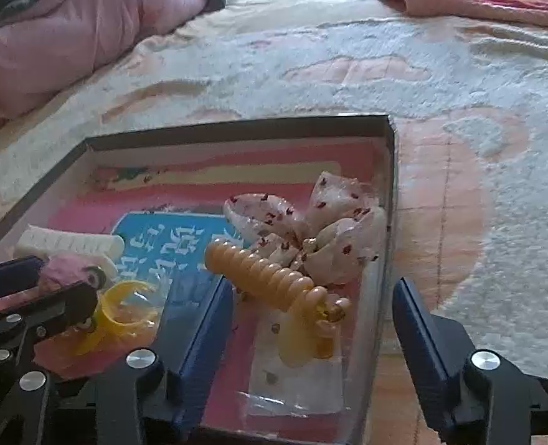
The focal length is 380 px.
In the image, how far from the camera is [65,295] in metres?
0.152

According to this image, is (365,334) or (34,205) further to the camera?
(34,205)

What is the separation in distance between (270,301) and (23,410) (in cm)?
11.4

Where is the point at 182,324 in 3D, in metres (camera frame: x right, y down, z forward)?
(-0.024, 0.027, 0.096)

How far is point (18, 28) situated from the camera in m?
0.580

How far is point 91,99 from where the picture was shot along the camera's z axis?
0.565 m

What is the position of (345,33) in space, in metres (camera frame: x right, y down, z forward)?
(0.108, -0.297, 0.541)

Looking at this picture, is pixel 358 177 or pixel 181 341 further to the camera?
pixel 358 177

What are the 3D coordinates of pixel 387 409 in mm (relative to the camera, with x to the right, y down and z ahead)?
(46, 81, 145)

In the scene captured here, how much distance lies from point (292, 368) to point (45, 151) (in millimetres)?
467

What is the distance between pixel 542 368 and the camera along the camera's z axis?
0.132m

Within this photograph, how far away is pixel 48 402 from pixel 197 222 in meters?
0.202

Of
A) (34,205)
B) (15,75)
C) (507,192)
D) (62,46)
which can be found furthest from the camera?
(62,46)

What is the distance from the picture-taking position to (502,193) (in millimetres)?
224

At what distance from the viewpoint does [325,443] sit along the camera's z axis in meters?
0.104

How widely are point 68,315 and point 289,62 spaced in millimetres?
438

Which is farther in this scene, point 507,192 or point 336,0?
point 336,0

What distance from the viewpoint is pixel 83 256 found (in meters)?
0.212

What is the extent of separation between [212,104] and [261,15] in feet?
1.645

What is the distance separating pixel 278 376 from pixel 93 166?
0.312m

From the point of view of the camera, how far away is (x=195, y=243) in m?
0.246

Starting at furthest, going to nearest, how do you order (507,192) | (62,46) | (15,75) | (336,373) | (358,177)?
(62,46) > (15,75) > (358,177) > (507,192) > (336,373)

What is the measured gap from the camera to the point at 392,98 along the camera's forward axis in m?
0.357
